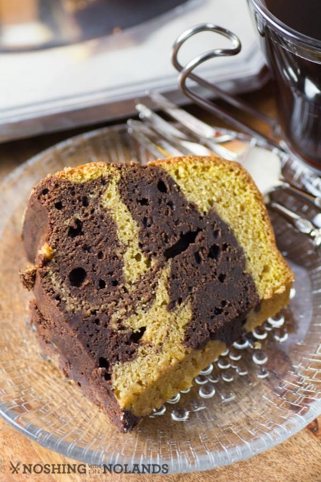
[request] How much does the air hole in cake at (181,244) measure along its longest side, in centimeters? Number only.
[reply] 1.4
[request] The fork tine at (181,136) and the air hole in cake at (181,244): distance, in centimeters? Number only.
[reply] 6.8
